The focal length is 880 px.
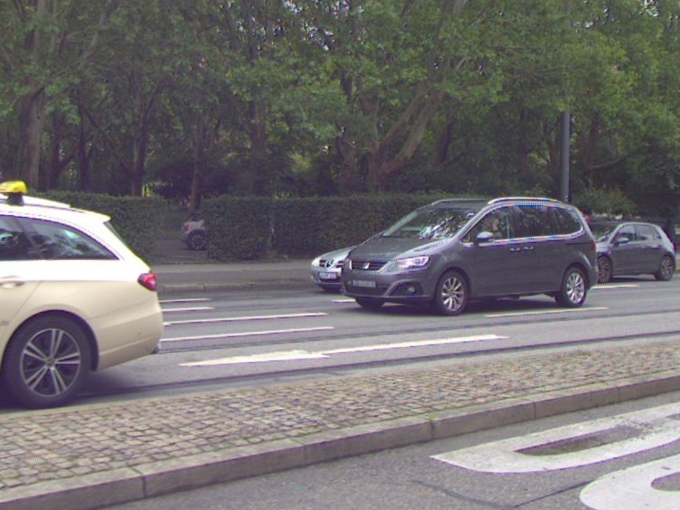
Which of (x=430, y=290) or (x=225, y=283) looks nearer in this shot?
(x=430, y=290)

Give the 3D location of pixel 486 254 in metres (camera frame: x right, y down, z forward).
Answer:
(2.12, -0.03, 13.98)

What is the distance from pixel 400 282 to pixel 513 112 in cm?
3202

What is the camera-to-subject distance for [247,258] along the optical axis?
22.0m

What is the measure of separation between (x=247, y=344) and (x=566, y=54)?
21.5 metres

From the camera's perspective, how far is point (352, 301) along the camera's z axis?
13852 millimetres

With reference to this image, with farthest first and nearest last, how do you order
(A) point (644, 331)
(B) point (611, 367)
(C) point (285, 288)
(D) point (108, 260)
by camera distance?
(C) point (285, 288), (A) point (644, 331), (B) point (611, 367), (D) point (108, 260)

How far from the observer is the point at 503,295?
50.5 feet

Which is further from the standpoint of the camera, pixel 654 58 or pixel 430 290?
pixel 654 58

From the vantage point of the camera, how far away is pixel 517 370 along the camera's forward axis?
7650 millimetres

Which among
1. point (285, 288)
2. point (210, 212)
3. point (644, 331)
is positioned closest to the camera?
point (644, 331)

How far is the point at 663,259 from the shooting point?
24179 mm

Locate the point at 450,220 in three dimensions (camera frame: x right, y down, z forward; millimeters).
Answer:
(1762, -570, 15294)

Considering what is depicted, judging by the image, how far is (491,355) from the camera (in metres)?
8.28

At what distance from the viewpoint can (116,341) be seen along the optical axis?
6.59 m

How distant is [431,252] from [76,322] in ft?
24.5

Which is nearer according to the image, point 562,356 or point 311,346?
point 562,356

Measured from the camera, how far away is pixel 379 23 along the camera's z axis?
82.3 feet

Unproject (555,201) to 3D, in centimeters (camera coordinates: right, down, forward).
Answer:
(834, -212, 3730)

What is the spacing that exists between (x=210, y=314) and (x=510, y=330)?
368cm

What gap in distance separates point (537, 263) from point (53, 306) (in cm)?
997

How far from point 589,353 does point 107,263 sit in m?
4.53

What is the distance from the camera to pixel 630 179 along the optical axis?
42.4 m
